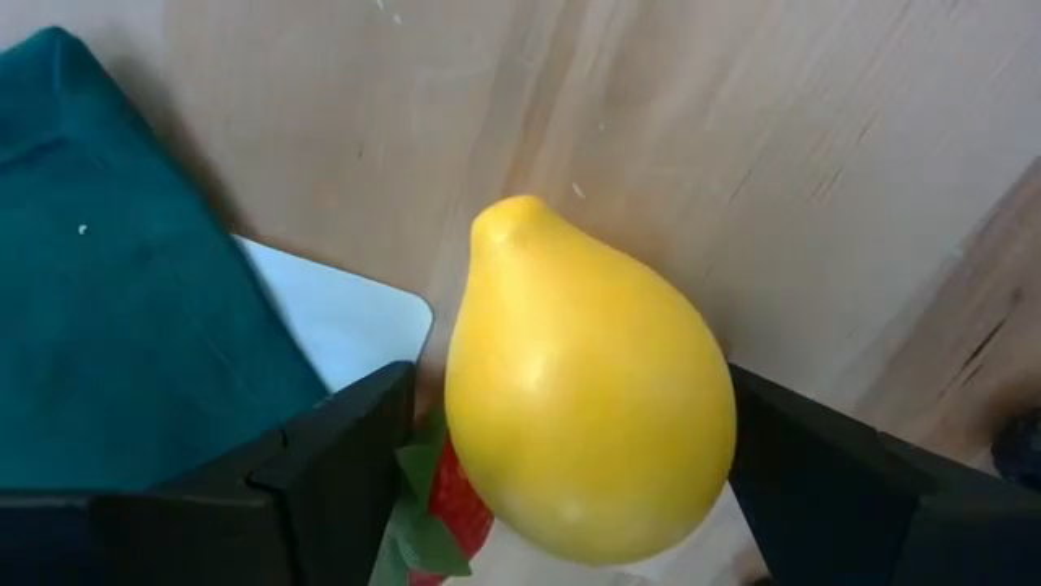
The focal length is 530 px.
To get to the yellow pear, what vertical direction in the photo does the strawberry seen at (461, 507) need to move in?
up
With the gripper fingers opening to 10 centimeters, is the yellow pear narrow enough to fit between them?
yes
